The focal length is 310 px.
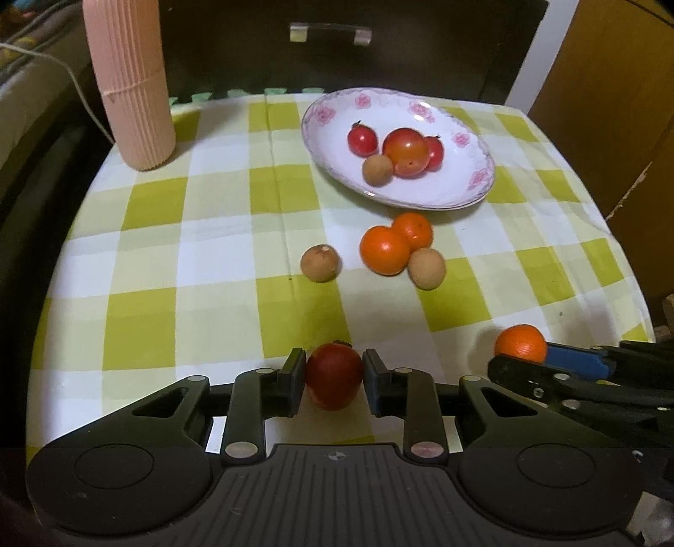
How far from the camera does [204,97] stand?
1.005 feet

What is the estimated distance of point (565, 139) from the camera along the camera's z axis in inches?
25.32

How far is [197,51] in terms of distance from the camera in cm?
25.9

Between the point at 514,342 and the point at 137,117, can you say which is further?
the point at 137,117

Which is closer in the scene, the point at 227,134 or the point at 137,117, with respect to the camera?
the point at 137,117

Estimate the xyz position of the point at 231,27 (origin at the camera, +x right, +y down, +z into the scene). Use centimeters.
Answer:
(-11.5, -28.2, 24.4)

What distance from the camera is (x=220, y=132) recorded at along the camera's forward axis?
10.89 inches

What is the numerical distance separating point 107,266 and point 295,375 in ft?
0.585

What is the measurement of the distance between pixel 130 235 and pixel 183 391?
0.587ft

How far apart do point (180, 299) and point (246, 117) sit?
0.214 m

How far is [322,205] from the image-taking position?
24.5 cm

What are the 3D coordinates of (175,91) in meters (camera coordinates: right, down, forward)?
(-0.198, -0.238, 0.298)

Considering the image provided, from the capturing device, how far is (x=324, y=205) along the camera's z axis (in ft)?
0.805

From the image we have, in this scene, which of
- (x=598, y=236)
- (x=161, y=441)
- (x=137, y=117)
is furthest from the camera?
(x=598, y=236)

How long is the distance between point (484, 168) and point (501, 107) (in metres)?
0.219

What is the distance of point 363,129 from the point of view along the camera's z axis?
25.7 centimetres

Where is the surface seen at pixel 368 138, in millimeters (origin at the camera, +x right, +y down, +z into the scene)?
(29, -130, 256)

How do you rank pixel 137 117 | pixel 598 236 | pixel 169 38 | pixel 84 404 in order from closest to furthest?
pixel 84 404
pixel 137 117
pixel 169 38
pixel 598 236

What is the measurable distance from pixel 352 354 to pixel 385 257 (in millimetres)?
83

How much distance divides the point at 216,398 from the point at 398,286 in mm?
156

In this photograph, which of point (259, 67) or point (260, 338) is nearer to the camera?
point (260, 338)

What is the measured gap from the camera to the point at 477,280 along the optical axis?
0.231m

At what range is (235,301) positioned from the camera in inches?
7.68
